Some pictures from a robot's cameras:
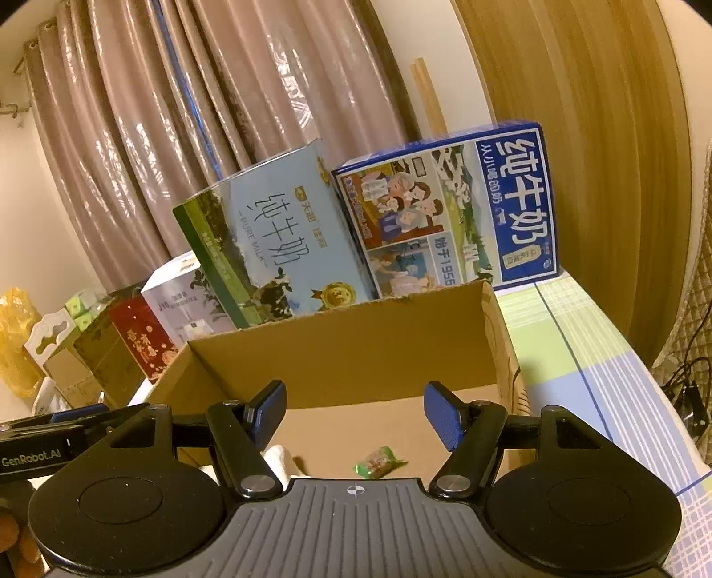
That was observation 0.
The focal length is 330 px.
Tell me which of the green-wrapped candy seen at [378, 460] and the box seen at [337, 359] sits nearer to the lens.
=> green-wrapped candy
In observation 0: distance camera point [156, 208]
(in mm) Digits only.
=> 1289
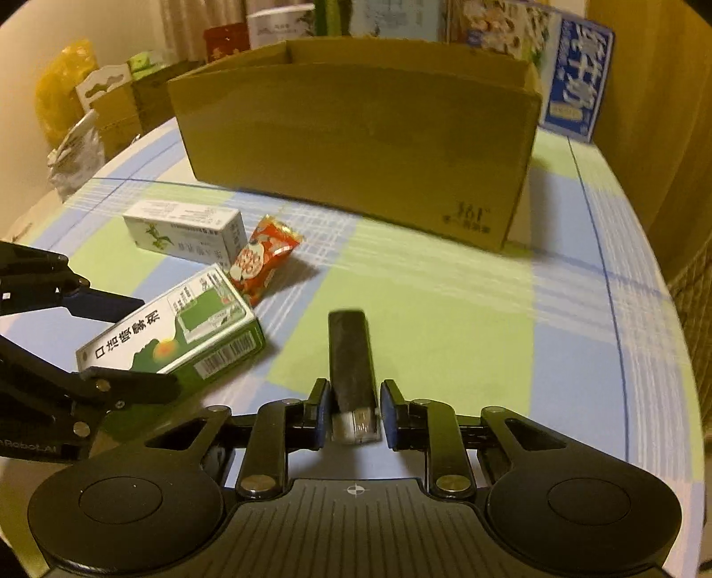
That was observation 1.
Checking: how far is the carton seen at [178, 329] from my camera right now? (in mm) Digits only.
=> 166
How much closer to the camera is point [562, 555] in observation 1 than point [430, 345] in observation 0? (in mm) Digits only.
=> 271
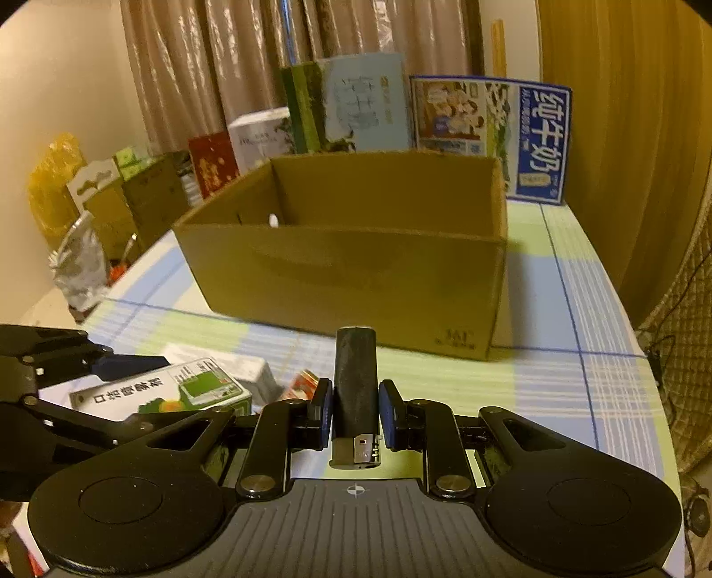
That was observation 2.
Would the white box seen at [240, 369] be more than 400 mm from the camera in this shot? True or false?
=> False
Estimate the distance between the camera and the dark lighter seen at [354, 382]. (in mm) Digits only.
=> 139
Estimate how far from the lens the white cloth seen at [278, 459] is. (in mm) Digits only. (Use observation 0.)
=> 292
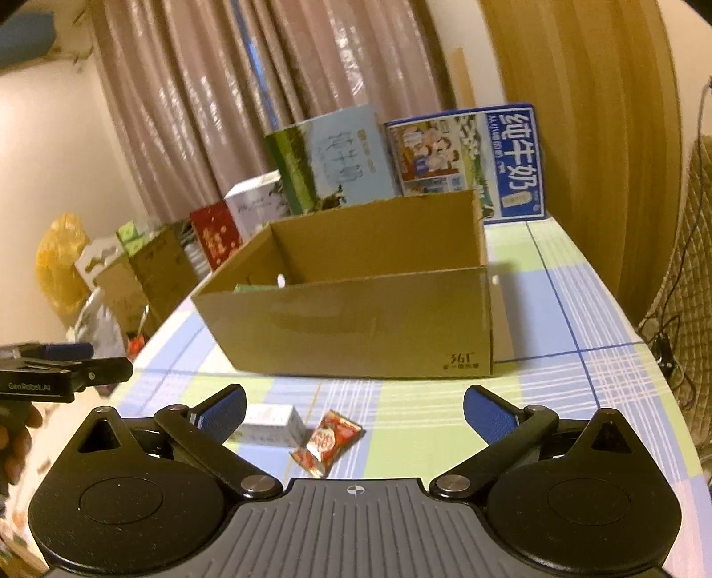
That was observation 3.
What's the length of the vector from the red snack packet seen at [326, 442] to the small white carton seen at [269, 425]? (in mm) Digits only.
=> 58
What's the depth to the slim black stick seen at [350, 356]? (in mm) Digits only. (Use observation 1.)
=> 177
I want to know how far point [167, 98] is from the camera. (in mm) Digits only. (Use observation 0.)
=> 1058
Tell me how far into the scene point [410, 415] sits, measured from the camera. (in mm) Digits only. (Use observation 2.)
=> 100
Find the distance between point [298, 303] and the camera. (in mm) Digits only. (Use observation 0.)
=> 457
